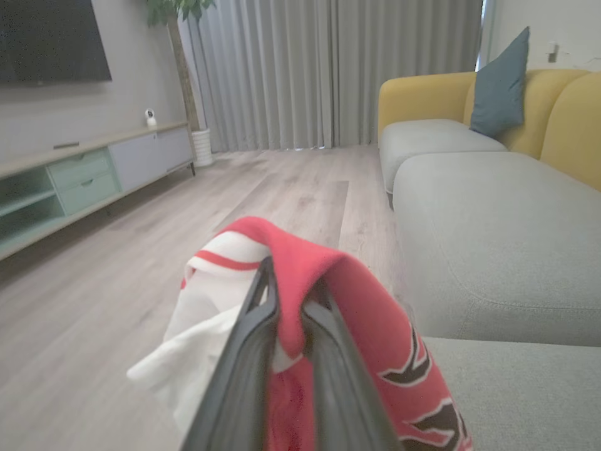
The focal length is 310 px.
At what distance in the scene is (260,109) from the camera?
3.686 meters

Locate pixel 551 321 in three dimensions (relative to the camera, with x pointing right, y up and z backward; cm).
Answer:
(42.8, -16.2, -51.5)

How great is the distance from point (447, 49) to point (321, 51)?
1.266 metres

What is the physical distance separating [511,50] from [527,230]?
4.468 feet

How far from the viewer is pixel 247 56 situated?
347.8 cm

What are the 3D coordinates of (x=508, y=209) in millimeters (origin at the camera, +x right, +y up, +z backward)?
(538, 41, -803)

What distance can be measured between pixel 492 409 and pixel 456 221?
54.9cm

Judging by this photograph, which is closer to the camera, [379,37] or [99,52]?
[99,52]

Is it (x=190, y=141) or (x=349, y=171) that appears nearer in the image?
(x=349, y=171)

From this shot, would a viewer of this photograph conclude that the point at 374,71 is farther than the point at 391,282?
Yes

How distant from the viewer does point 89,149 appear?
176.5cm

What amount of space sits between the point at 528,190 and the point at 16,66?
2.481 m

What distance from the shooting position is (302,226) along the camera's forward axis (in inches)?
66.67

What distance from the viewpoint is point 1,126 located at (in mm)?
1594

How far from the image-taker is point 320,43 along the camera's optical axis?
3.295m

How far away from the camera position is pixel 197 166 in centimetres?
328.1

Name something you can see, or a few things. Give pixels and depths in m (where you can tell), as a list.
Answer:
- blue pillow [499, 84]: 1.607 m
- low TV stand [11, 195]: 1.501 m
- jersey [362, 300]

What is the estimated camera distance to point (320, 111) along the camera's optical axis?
356.6 centimetres
